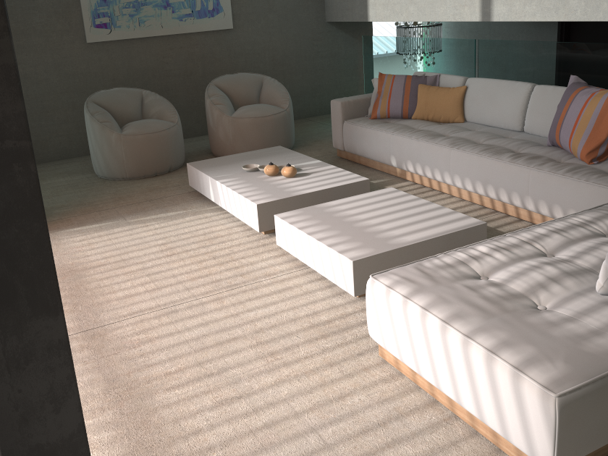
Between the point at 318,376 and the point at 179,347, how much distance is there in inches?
28.2

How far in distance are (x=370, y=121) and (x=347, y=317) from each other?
9.66 ft

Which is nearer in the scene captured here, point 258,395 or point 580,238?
point 258,395

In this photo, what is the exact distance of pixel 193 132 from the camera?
7.63 meters

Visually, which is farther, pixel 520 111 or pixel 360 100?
pixel 360 100

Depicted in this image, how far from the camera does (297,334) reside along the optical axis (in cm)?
312

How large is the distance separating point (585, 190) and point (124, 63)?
202 inches

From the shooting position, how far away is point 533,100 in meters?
4.90

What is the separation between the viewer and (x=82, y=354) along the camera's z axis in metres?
3.06

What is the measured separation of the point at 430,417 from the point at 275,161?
10.4 feet

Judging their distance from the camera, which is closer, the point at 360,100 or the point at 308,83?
the point at 360,100

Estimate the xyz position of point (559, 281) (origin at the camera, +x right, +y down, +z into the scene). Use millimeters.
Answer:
(1008, 207, 2584)

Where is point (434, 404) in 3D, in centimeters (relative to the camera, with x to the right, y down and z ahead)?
(50, 68, 255)

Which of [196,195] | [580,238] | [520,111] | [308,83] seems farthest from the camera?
[308,83]

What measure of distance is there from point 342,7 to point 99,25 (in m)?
2.89

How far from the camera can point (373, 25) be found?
8.57 metres

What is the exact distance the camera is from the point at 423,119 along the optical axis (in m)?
5.66

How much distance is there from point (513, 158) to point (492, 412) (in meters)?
2.47

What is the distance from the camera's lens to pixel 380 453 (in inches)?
91.1

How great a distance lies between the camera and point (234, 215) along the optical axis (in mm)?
4644

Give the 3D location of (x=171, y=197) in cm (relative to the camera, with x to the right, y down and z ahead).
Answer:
(-111, -25, 535)

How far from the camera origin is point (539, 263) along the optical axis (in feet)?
8.94

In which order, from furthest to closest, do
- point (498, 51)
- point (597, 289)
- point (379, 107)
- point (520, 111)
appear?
1. point (498, 51)
2. point (379, 107)
3. point (520, 111)
4. point (597, 289)
